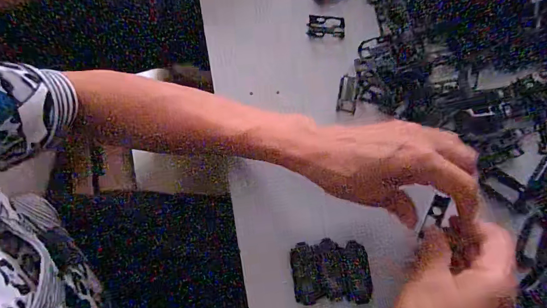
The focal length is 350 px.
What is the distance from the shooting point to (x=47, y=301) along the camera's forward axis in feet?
0.790

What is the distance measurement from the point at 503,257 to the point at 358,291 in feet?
0.386

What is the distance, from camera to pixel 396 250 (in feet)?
0.990

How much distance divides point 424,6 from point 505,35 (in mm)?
87

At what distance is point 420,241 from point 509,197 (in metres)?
0.111

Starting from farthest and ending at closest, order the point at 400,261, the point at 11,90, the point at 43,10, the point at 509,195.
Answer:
the point at 43,10
the point at 509,195
the point at 400,261
the point at 11,90

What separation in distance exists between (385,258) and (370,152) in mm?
111

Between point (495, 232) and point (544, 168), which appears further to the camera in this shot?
point (544, 168)

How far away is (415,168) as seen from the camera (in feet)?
0.797

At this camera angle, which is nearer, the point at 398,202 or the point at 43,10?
the point at 398,202

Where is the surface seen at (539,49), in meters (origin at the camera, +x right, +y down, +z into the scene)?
(0.267, -0.105, 0.351)

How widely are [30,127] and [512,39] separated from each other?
0.441 metres

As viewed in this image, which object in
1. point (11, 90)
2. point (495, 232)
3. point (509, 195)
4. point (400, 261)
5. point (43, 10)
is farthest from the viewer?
point (43, 10)

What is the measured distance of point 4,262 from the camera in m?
0.224

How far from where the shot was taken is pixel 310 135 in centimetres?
26.9

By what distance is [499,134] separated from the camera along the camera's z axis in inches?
13.34

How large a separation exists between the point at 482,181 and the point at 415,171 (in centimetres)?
13.4

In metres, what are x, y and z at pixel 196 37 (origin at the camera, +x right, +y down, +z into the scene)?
(-0.126, -0.189, 0.570)

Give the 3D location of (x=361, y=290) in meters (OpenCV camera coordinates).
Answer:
(0.078, 0.120, 0.309)

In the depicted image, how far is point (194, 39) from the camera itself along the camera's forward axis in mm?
575

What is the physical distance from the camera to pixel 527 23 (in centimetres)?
35.5

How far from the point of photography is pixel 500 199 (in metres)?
0.331
